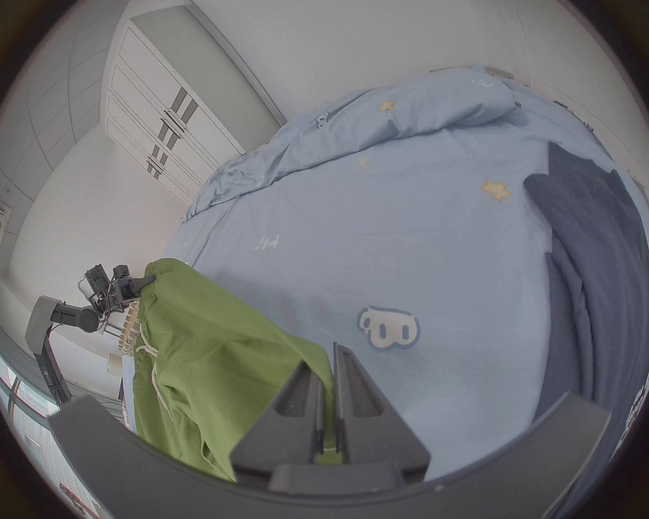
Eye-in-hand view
Find the depth of the spot at x=265, y=159. (in m) Number only. -> 0.463
Is the spot at x=409, y=289 further back in the scene than the spot at x=217, y=220? Answer yes or no. -> no
From the camera, how far is the spot at x=392, y=261 in m? Number only. -> 0.165
How far does the spot at x=409, y=289 sit from the spot at x=217, y=220 in m? Number only. -> 0.593
What's the straight distance from the spot at x=315, y=182 over to the spot at x=345, y=103 in m? Number only. -> 0.289
what depth is the spot at x=295, y=307 at
(in m) Number only. -> 0.190
For this image, determine the depth of the spot at x=315, y=182. (in m) Number only. -> 0.328
Depth of the spot at x=345, y=103 from the viewer in m? Number only. -> 0.377
